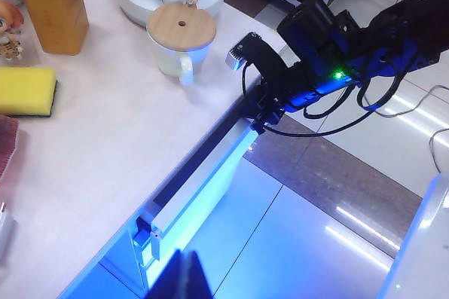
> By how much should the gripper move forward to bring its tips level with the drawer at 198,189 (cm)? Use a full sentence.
The fingertips would come level with the drawer at 198,189 after a forward move of 29.2 cm.
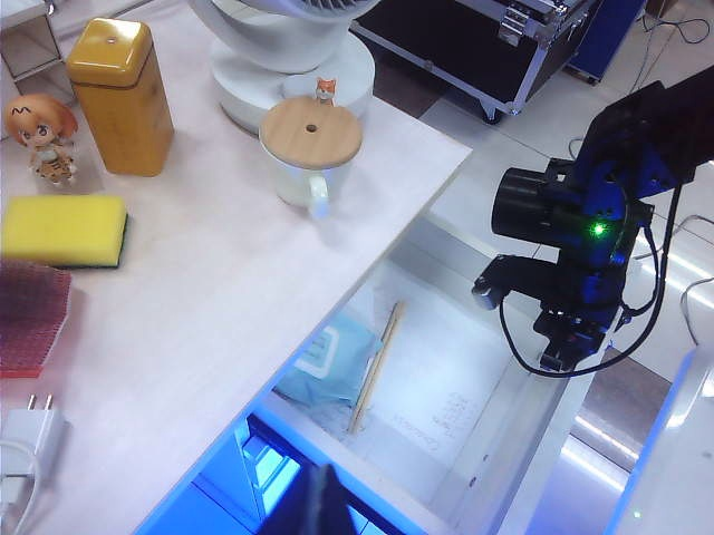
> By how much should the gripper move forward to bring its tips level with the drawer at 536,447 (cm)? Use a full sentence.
The fingertips would come level with the drawer at 536,447 after a forward move of 27.8 cm.
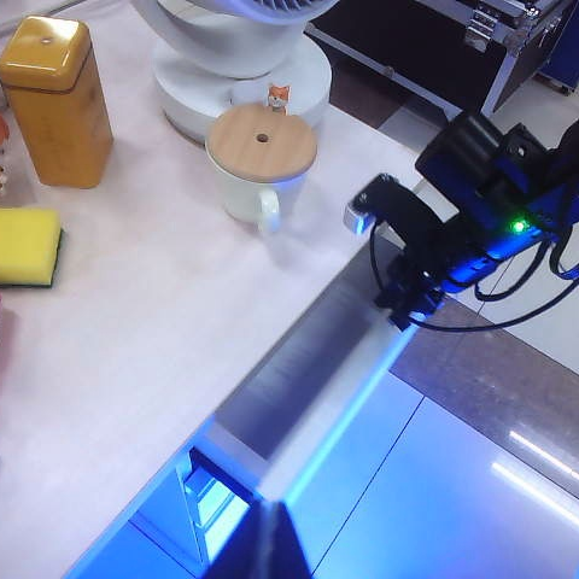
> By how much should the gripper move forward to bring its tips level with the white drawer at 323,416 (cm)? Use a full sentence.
The fingertips would come level with the white drawer at 323,416 after a forward move of 30.8 cm.
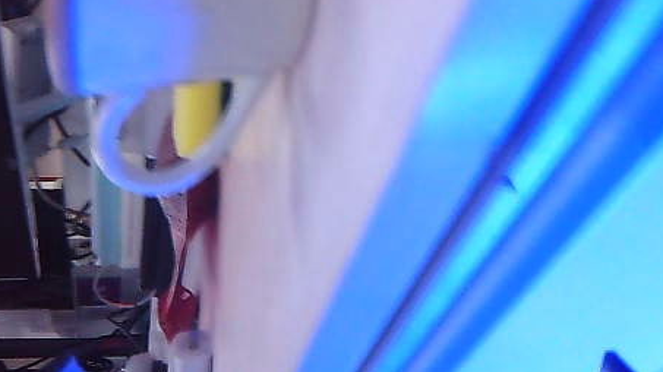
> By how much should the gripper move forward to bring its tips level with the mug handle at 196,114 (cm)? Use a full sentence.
The fingertips would come level with the mug handle at 196,114 after a forward move of 29.9 cm.
